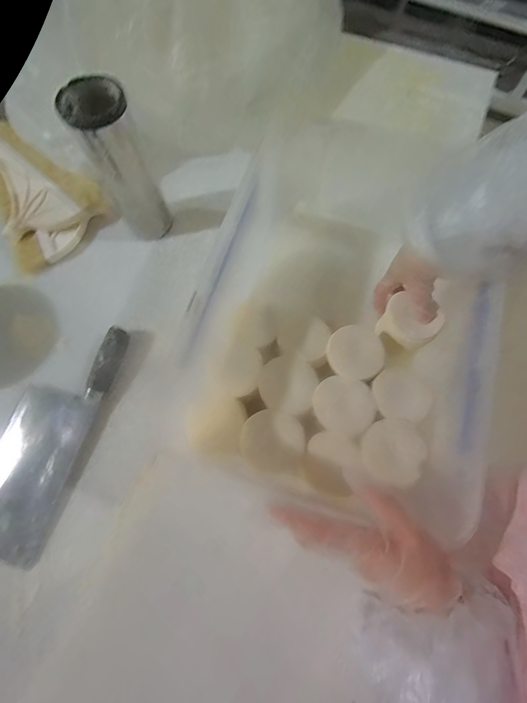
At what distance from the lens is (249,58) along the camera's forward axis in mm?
561

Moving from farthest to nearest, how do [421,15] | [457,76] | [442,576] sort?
[421,15] > [457,76] > [442,576]

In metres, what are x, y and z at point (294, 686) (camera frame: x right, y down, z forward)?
(0.033, 0.357, 0.345)

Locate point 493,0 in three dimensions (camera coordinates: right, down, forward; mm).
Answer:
(1060, -1619, 1491)

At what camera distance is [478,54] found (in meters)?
1.983

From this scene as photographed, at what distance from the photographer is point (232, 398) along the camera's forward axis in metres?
0.371

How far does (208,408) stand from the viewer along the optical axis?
0.368m

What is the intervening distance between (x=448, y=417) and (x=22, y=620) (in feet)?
1.725

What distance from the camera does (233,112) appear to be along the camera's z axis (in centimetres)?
56.0

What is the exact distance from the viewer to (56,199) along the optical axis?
0.524 m

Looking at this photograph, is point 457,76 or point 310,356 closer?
point 310,356

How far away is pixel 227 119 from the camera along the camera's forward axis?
1.846ft

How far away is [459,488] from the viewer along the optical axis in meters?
0.283

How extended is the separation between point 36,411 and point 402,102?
84.3cm

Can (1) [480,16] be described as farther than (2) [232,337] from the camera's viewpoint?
Yes

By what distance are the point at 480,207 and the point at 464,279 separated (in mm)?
76

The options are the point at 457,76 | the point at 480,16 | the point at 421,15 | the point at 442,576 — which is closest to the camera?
the point at 442,576

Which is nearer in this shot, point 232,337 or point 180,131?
point 232,337

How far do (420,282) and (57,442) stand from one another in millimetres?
500

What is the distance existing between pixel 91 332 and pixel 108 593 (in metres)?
0.334

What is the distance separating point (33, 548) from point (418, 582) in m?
0.419

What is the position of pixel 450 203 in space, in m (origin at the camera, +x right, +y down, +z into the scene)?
(0.171, -0.135, 0.295)

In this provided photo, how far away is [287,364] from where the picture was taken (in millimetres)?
387
